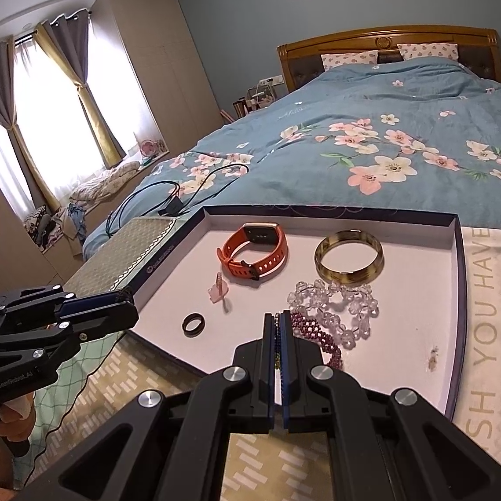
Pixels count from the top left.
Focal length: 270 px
Compared with the tray at pixel x=420, y=287, is the wooden headboard at pixel x=295, y=70 down or up in the picture? Answer: up
The wooden headboard at pixel x=295, y=70 won't move. To reach it, does the orange watch go up or down in the image? Answer: up
Seen from the camera, does the wooden headboard at pixel x=295, y=70 appear closer or farther than the tray at pixel x=420, y=287? Answer: farther
